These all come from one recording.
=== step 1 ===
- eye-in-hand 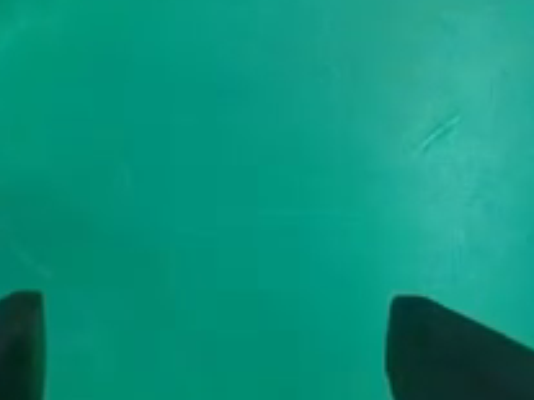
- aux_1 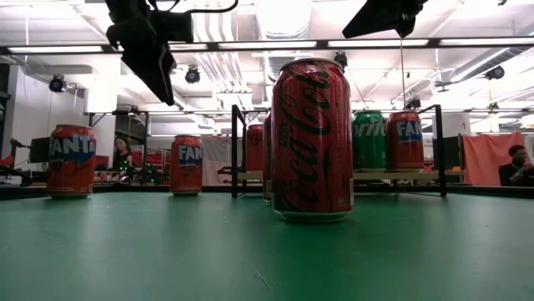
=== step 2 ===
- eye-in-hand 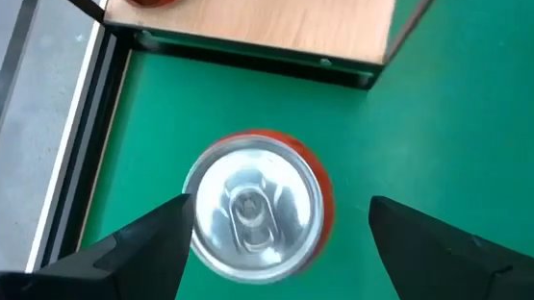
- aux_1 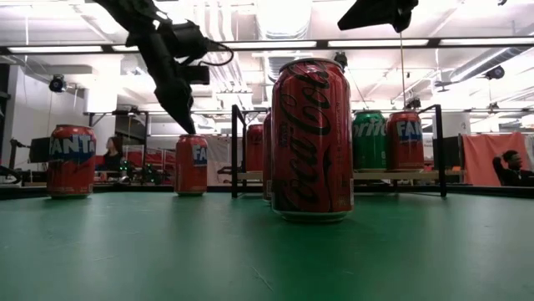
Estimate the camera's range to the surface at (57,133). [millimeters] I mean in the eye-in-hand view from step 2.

Roughly 1181 millimetres from the viewpoint.

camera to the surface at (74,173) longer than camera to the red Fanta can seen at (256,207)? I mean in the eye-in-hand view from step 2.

yes

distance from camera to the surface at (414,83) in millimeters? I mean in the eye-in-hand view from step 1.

Its depth is about 263 millimetres.

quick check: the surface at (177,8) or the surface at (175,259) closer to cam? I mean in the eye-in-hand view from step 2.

I'd say the surface at (175,259).

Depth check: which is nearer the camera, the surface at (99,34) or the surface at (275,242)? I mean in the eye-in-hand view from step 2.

The surface at (275,242) is in front.

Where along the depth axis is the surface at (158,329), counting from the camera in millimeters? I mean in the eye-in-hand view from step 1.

Close to 260 millimetres.

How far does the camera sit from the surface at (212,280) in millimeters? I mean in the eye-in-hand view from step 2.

The depth is 234 millimetres.

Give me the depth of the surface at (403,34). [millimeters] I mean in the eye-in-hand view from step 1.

About 263 millimetres from the camera.

